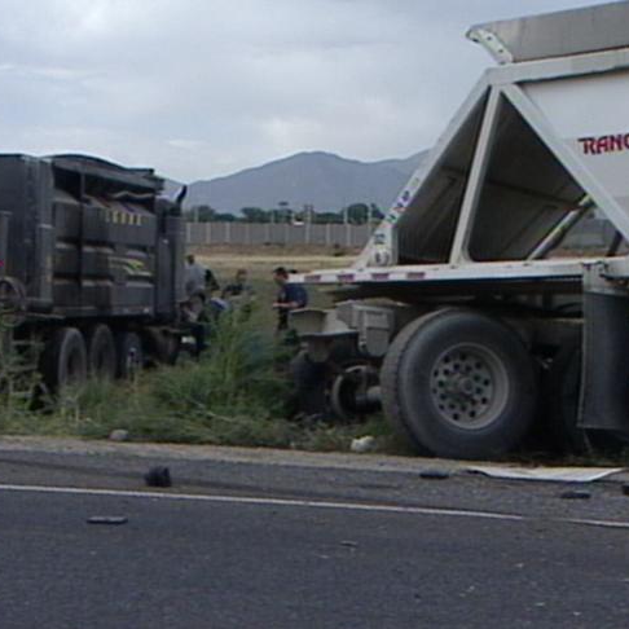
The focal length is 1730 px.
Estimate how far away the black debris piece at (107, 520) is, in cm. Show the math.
Edge pixels: (85, 519), (128, 521)
True span ≈ 22.5 cm
Apparent span = √((128 - 85)² + (521 - 519)²) = 43 px
Distance = focal length × true span / apparent span = 1730 × 22.5 / 43 = 905.2 cm
